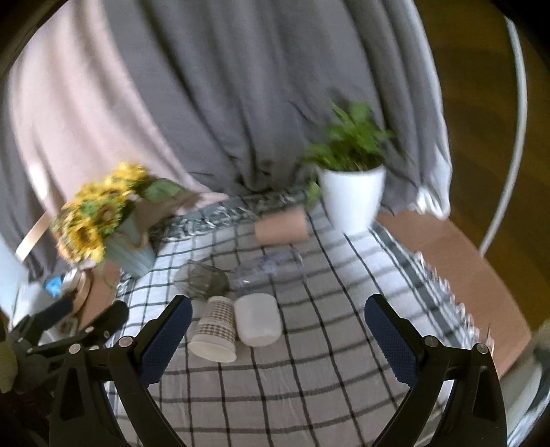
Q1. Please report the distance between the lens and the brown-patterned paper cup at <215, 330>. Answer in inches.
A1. 10.5 inches

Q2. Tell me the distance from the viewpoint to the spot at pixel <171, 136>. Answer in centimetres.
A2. 43.3 centimetres

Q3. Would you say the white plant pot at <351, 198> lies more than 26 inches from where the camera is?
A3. no

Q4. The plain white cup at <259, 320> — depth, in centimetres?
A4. 27.7 centimetres

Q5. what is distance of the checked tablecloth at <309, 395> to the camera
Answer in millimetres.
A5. 225 millimetres

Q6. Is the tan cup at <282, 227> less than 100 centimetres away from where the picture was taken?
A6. yes

